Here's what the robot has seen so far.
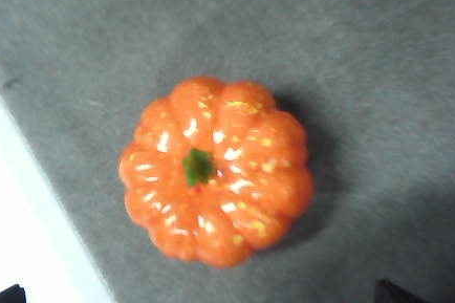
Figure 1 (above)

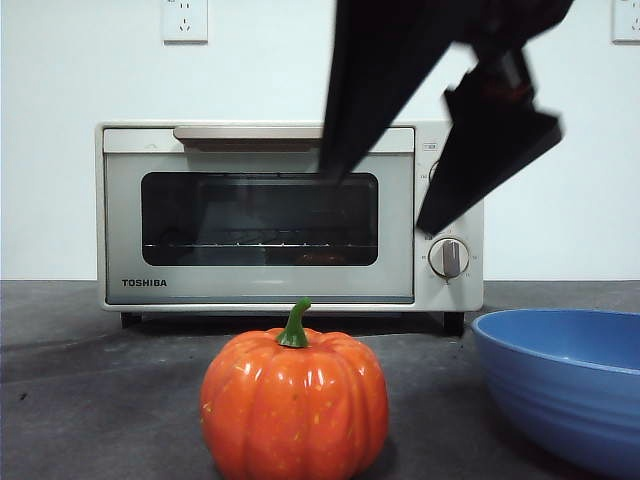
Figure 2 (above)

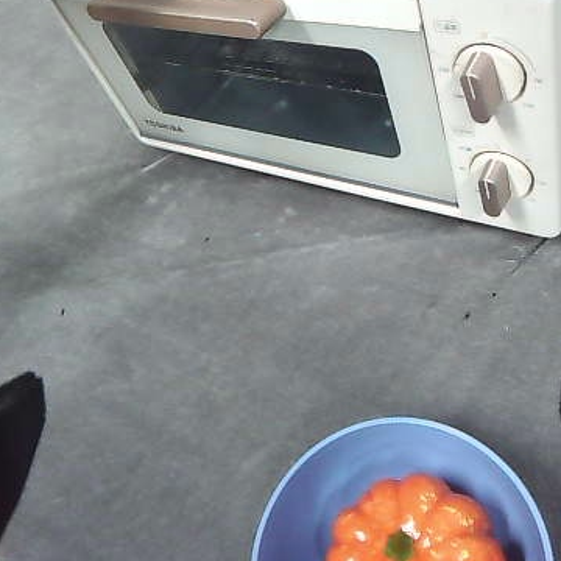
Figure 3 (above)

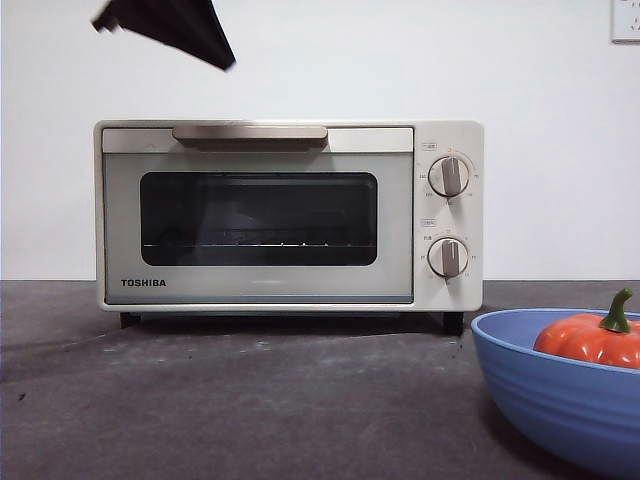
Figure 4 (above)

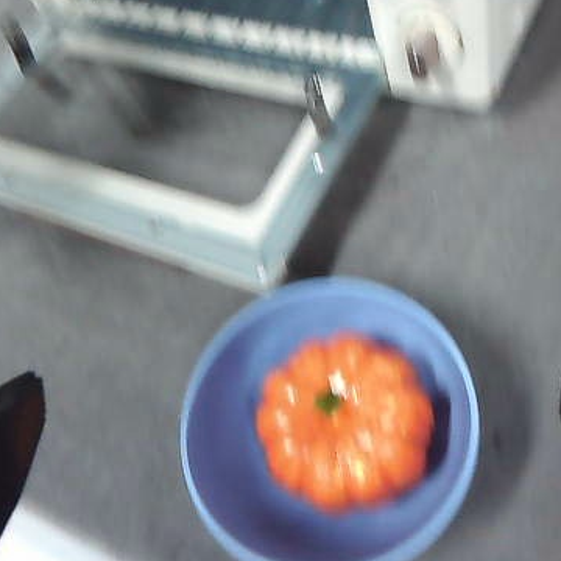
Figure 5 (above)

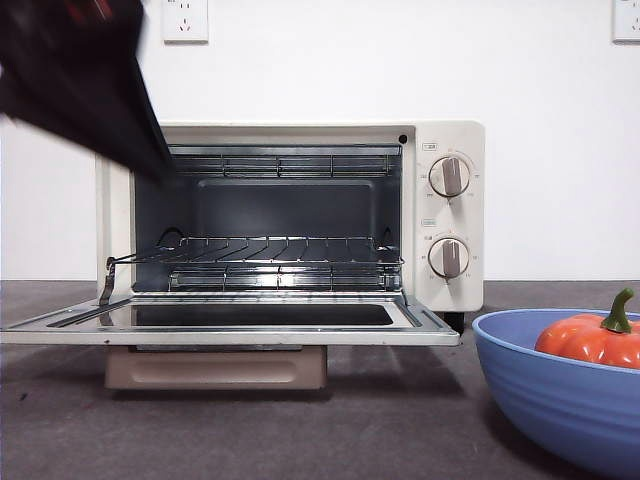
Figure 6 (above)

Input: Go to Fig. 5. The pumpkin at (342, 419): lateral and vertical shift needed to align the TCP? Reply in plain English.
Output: 2 centimeters to the right and 12 centimeters down should do it.
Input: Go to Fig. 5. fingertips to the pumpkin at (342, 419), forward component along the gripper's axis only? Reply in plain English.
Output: The pumpkin at (342, 419): 15 centimeters.
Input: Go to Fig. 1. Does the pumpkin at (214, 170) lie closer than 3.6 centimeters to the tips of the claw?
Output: no
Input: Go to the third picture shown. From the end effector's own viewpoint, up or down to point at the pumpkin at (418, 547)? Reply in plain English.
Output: Go down.
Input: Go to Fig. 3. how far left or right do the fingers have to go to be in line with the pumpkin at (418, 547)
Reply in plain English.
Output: For the pumpkin at (418, 547): 5 centimeters to the right.
